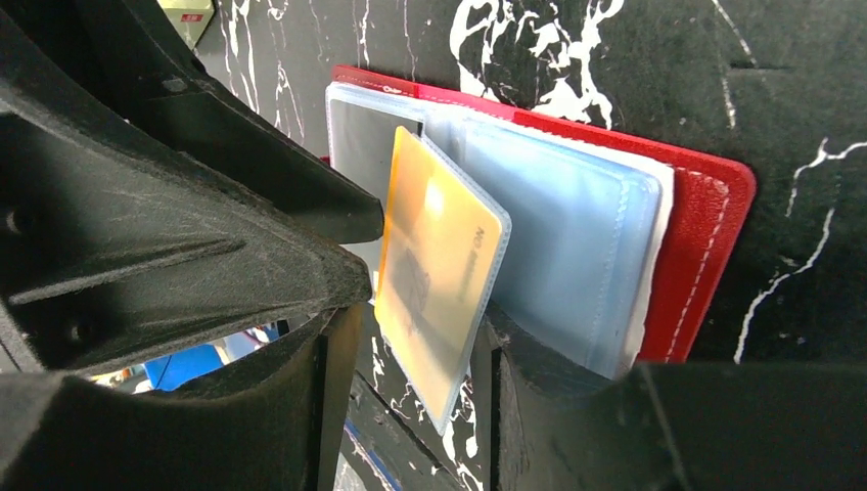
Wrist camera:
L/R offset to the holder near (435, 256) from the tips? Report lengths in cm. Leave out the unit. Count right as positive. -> 0.8
